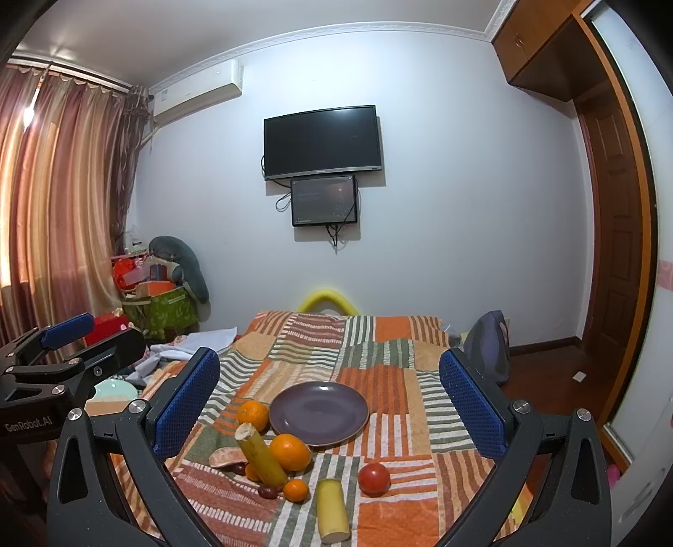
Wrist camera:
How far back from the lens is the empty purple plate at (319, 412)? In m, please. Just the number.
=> 0.473
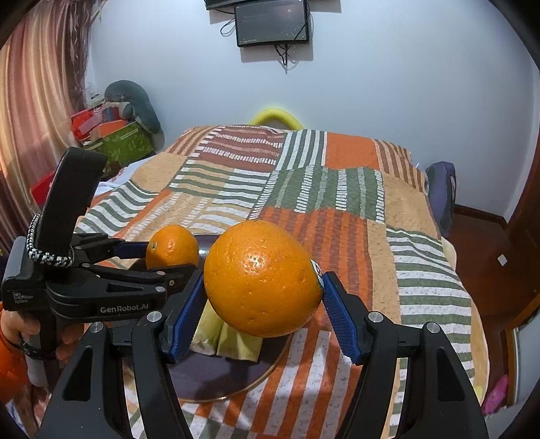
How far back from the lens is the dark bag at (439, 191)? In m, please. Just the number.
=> 0.908
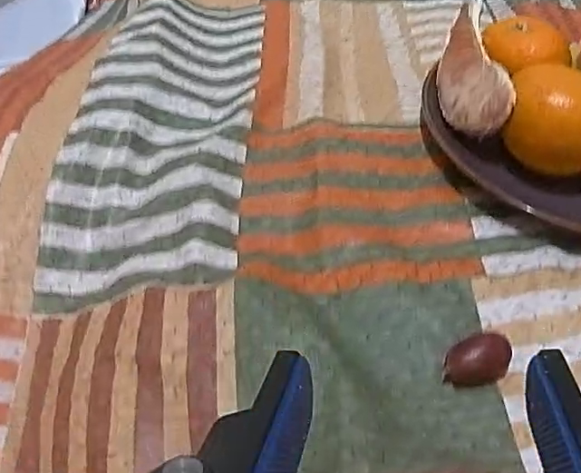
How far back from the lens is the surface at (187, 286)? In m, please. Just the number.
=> 0.249
